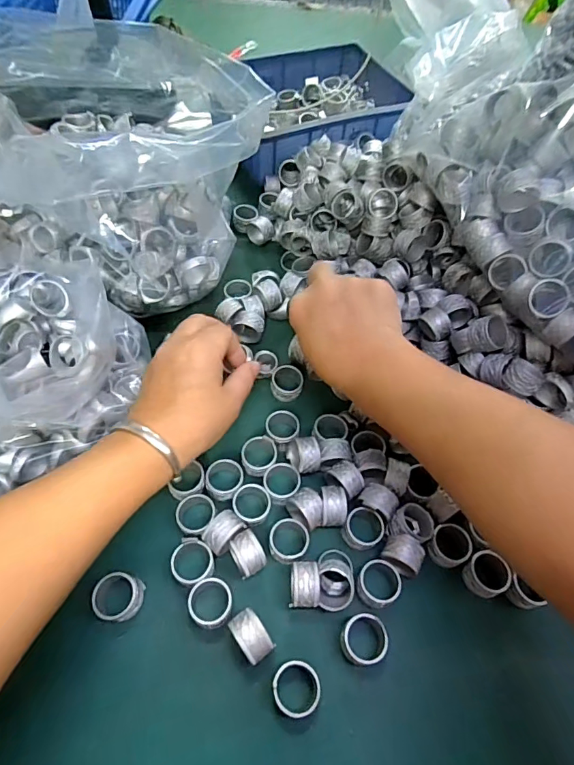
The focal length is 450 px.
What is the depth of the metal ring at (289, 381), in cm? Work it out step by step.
Endpoints: (287, 364), (287, 402)
True size ≈ 3.3 cm
Size in pixels = 402 - 364 = 38 px
Depth = focal length * true size / size in pixels = 450 * 3.3 / 38 = 39.1 cm
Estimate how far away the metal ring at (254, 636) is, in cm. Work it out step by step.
Endpoints: (237, 613), (264, 658)
True size ≈ 3.2 cm
Size in pixels = sqrt((264 - 237)^2 + (658 - 613)^2) = 52 px
Depth = focal length * true size / size in pixels = 450 * 3.2 / 52 = 27.7 cm
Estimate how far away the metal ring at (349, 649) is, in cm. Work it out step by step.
Endpoints: (364, 613), (364, 667)
True size ≈ 3.4 cm
Size in pixels = 667 - 613 = 54 px
Depth = focal length * true size / size in pixels = 450 * 3.4 / 54 = 28.3 cm
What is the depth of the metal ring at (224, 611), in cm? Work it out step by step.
Endpoints: (210, 576), (210, 629)
True size ≈ 3.4 cm
Size in pixels = 629 - 576 = 53 px
Depth = focal length * true size / size in pixels = 450 * 3.4 / 53 = 28.9 cm
